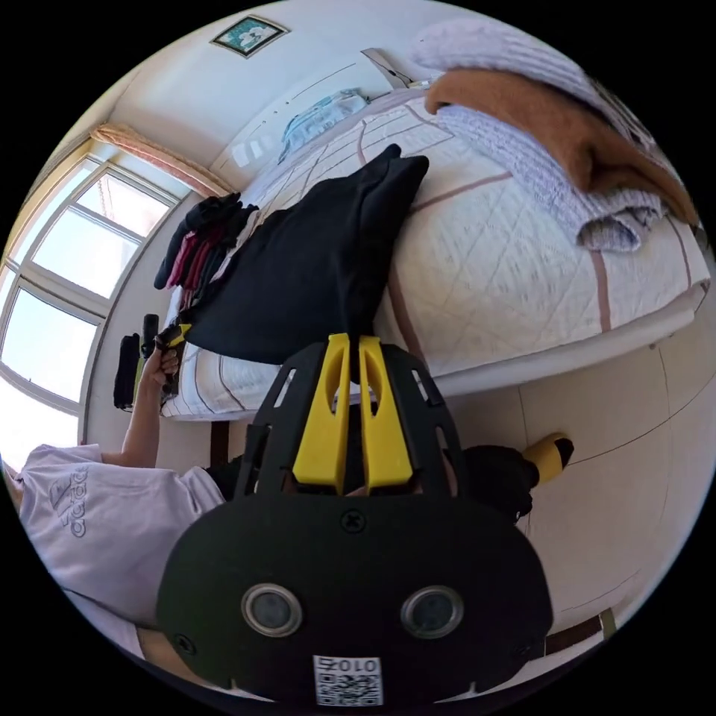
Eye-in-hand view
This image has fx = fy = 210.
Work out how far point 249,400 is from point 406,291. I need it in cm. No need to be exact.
~35 cm

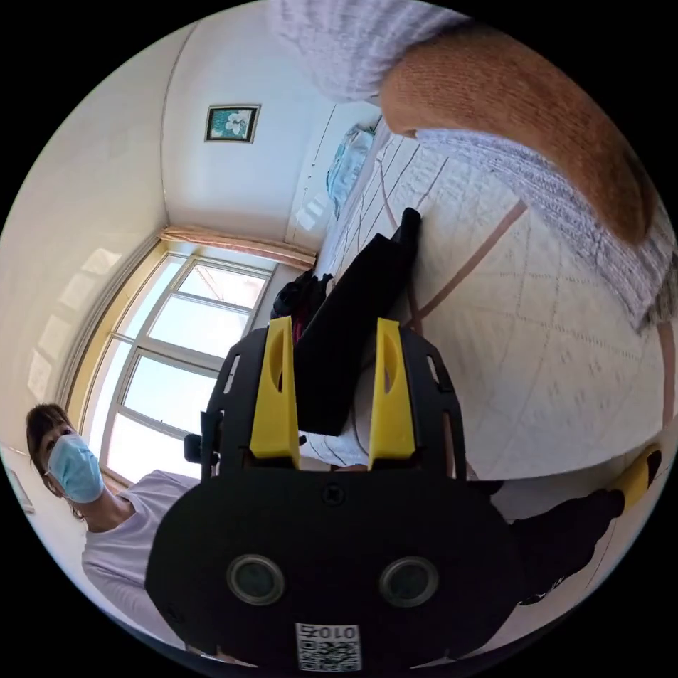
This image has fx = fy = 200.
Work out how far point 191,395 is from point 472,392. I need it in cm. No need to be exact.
~223 cm

